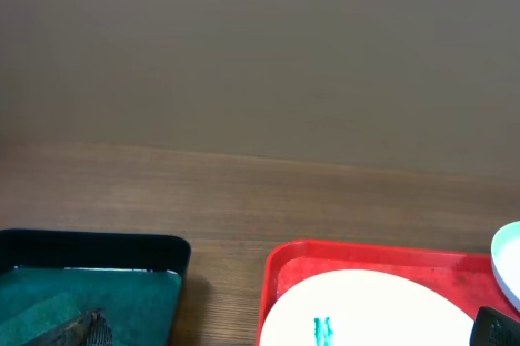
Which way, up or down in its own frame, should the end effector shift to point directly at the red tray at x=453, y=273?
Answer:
down
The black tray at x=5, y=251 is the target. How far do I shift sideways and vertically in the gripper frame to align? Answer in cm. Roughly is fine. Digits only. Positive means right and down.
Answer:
[-26, 11]
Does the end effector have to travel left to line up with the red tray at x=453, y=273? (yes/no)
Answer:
No.
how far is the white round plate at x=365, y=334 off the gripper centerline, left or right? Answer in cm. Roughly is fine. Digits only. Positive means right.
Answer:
6
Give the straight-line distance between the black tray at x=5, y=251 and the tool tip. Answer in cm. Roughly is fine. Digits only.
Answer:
34
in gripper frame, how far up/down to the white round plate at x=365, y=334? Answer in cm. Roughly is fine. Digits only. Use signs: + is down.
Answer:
16
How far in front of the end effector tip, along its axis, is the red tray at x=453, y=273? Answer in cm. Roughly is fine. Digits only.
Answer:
24
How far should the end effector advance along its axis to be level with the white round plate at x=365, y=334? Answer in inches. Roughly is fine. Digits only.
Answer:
6
